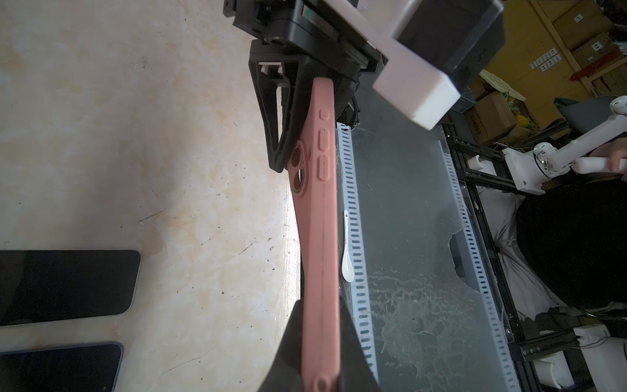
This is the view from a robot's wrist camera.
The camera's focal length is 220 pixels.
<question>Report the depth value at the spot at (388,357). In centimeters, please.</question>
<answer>That's 37.5 centimeters.</answer>
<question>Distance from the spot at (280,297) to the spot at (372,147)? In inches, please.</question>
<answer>roughly 15.0 inches</answer>
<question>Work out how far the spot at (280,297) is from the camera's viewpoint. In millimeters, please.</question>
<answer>It's roughly 342 millimeters from the lens.</answer>
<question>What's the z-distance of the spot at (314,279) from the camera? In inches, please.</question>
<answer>It's about 2.6 inches away.</answer>
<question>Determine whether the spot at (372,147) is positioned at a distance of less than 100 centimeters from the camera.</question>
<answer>Yes</answer>
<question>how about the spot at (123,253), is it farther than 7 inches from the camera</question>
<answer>Yes</answer>
